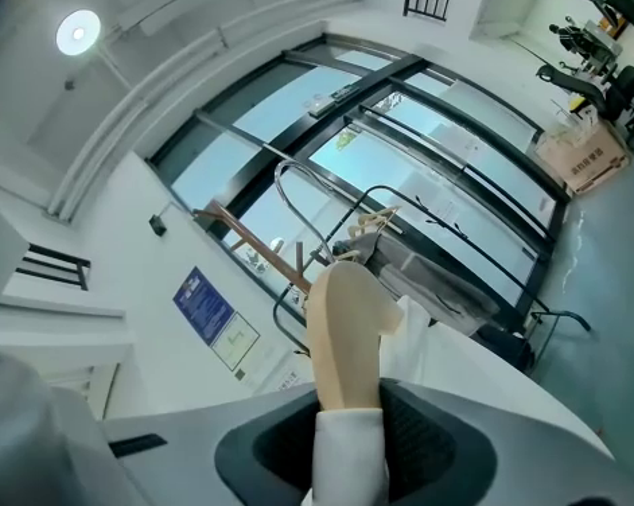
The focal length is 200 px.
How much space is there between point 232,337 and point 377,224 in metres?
1.06

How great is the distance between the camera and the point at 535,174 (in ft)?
4.21

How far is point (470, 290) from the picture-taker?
0.71 meters

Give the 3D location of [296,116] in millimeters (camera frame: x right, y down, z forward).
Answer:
(-259, -1438, 2007)

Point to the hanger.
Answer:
(341,331)

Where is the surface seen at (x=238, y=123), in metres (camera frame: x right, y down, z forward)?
(-0.946, -1.496, 2.197)

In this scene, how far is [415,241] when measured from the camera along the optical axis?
4.497 ft

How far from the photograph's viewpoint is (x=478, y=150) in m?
1.49

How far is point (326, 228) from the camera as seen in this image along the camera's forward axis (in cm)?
158.7

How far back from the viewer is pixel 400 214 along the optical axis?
4.820ft

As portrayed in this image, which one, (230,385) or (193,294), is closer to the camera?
(230,385)

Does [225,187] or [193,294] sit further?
[225,187]

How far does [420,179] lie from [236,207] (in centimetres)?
158.5

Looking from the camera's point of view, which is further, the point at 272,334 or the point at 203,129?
the point at 203,129

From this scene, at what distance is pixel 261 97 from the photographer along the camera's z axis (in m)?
2.33

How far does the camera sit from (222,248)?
1635 mm

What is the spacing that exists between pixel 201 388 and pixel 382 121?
2.57 metres

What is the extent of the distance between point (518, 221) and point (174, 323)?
9.237 ft
